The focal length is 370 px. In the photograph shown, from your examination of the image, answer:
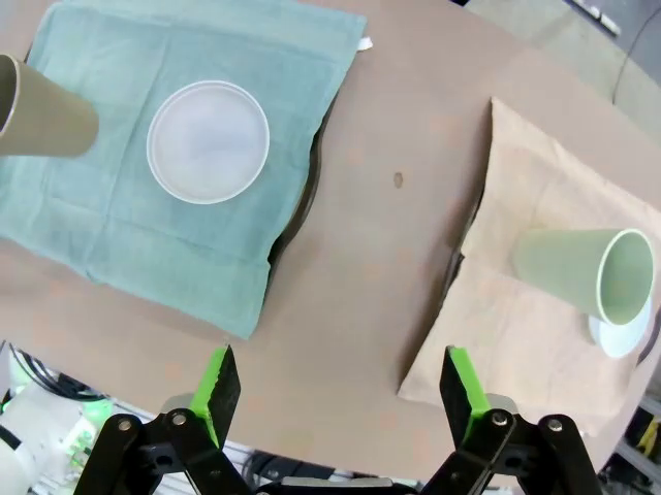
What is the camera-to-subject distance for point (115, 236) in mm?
361

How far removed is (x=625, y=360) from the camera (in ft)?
1.48

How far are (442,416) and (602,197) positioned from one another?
35.6cm

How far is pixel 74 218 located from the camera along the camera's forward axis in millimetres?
353

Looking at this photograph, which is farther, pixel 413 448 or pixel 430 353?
pixel 413 448

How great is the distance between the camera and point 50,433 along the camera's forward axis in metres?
0.41

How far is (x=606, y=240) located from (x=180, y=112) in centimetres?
39.9

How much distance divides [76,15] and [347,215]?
0.42 meters

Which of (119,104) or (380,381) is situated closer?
(119,104)

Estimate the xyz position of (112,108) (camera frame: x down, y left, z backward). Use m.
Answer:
(-0.162, 0.246, -0.341)

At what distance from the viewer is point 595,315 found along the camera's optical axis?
0.892ft

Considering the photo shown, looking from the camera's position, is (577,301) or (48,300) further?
(48,300)

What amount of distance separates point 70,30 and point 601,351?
83.6 cm

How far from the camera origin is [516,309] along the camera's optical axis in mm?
416

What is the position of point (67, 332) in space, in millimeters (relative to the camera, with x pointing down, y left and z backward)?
(95, 330, -374)

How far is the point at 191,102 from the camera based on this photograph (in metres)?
0.32

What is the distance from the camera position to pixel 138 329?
383mm

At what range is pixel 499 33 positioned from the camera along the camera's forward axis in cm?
37.8

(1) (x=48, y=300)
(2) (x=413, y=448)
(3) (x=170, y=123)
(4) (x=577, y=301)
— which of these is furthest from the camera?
(2) (x=413, y=448)

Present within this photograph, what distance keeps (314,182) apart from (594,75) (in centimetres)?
170.4

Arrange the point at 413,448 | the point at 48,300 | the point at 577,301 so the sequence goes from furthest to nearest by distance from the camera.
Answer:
the point at 413,448 → the point at 48,300 → the point at 577,301

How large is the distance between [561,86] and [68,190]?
62.0 cm

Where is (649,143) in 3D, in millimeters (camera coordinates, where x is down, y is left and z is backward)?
(-176, -493, -423)
